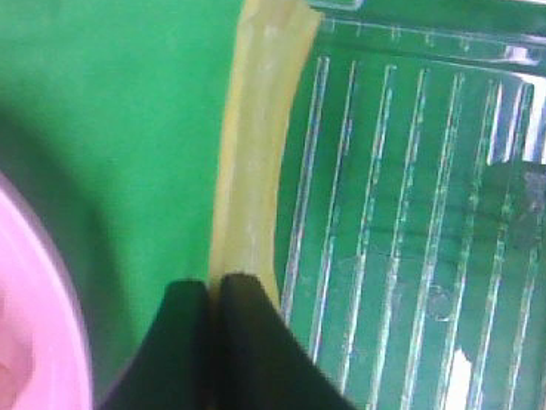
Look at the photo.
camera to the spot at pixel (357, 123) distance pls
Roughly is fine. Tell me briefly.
254mm.

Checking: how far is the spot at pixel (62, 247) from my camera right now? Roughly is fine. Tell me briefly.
Estimated at 255mm.

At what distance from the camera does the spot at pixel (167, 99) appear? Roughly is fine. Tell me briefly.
I'd estimate 248mm.

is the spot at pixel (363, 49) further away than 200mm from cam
yep

